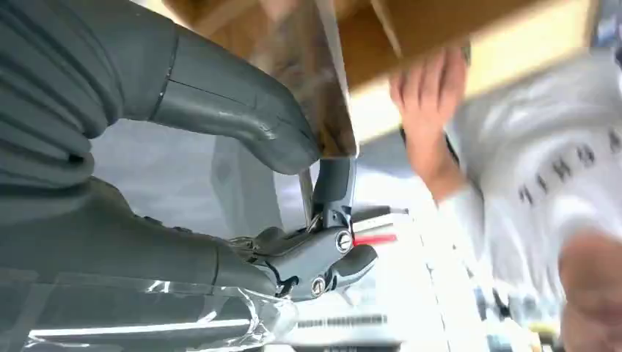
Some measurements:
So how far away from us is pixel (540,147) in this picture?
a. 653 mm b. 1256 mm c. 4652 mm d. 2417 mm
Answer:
a
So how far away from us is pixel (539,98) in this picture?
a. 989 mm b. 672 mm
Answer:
b
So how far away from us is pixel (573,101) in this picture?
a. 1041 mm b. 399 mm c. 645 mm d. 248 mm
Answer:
c
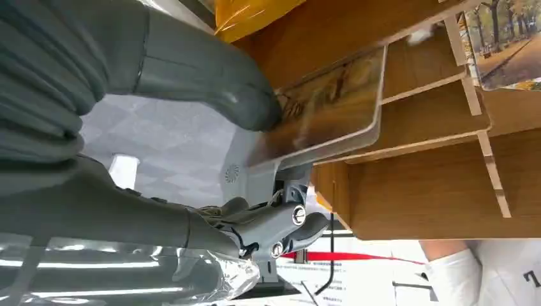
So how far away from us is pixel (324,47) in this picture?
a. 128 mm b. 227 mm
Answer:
a
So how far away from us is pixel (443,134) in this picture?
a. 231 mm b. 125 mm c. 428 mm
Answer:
b
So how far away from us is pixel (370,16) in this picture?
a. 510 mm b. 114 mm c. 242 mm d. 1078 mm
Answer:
b
